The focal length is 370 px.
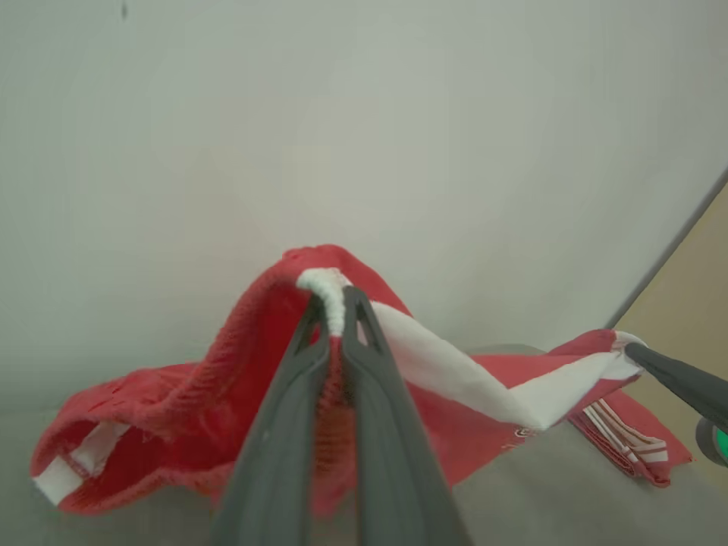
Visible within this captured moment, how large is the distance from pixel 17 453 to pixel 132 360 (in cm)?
20.2

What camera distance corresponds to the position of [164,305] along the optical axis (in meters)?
0.38

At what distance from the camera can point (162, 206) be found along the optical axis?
331 millimetres

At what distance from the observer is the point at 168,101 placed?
296 mm

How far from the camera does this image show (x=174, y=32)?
27.6 cm

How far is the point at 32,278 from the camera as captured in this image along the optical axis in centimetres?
29.2

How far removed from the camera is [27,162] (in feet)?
0.84

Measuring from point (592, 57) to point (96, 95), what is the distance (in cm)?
62.3

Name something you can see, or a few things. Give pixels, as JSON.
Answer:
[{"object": "red-and-white garment", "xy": [164, 409]}]

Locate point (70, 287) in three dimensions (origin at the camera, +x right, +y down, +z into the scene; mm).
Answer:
(-273, 12, 315)

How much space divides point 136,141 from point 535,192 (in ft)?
1.94

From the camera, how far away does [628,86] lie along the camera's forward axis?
24.42 inches

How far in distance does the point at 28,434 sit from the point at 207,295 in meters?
0.22

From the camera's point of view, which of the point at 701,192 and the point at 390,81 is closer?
the point at 390,81

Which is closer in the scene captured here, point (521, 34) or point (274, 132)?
point (274, 132)

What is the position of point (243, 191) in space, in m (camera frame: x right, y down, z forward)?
(-0.124, -0.084, 0.371)

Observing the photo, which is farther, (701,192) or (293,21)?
(701,192)

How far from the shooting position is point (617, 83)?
607 millimetres
